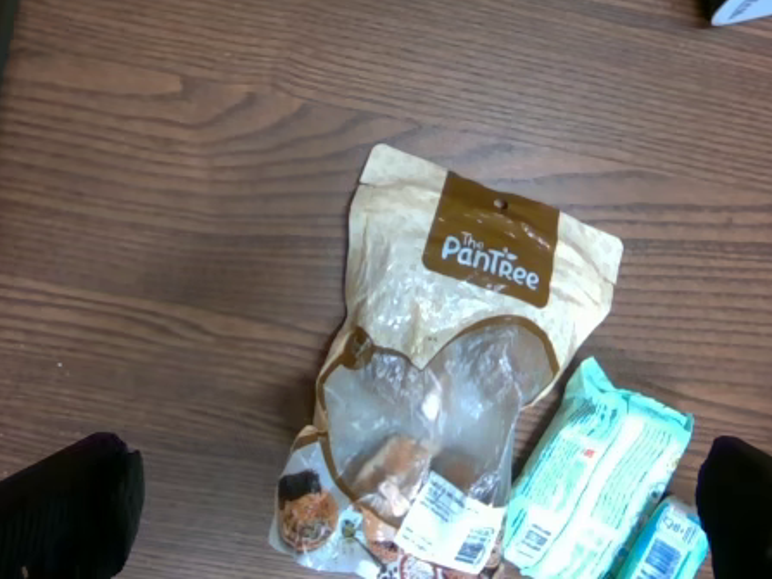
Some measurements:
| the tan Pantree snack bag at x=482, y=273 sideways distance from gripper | 0.041 m to the right |
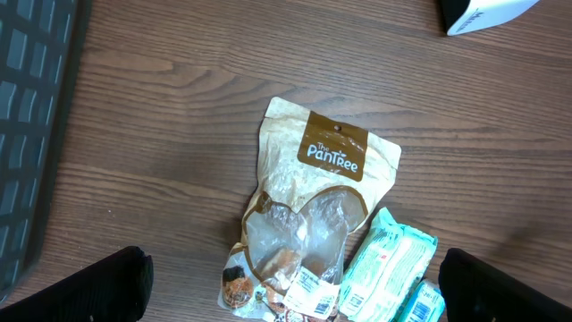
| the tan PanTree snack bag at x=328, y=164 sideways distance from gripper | 0.040 m to the right |
